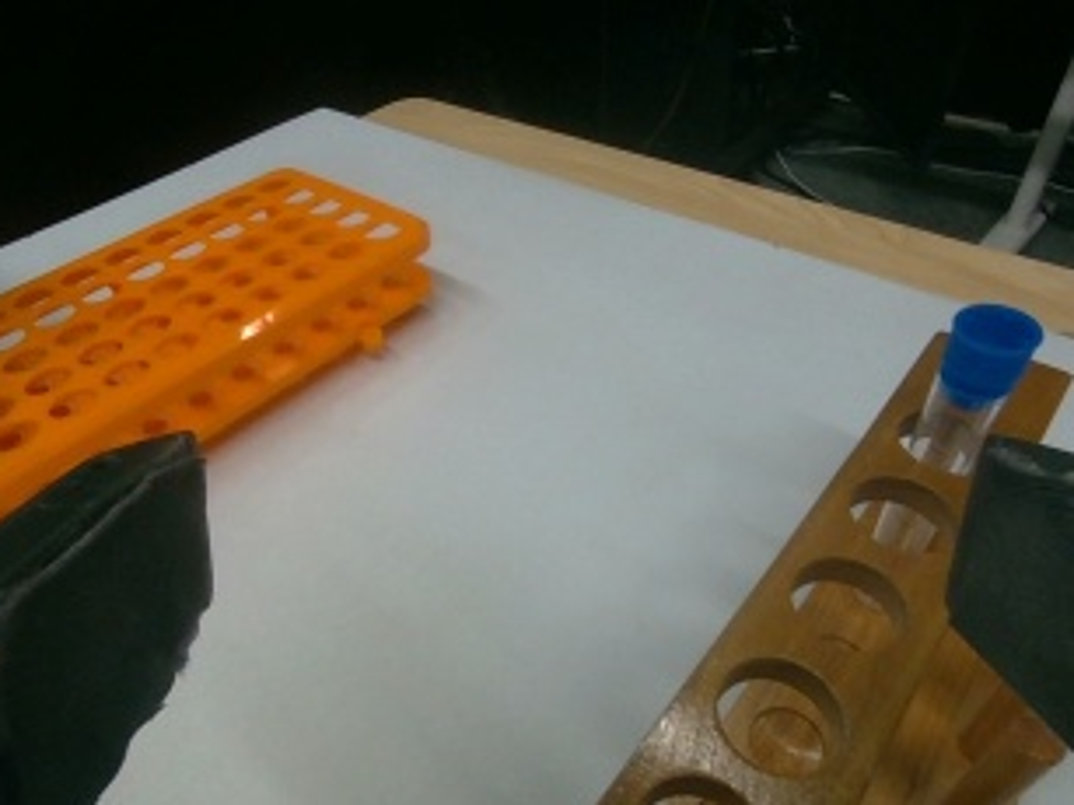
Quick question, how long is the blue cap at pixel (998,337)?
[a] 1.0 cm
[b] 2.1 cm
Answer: b
